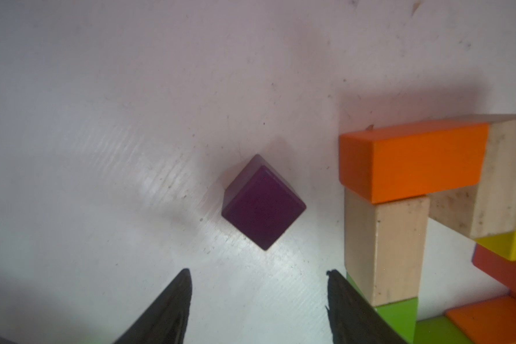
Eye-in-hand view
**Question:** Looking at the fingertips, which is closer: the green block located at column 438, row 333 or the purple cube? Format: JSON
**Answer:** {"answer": "purple cube"}

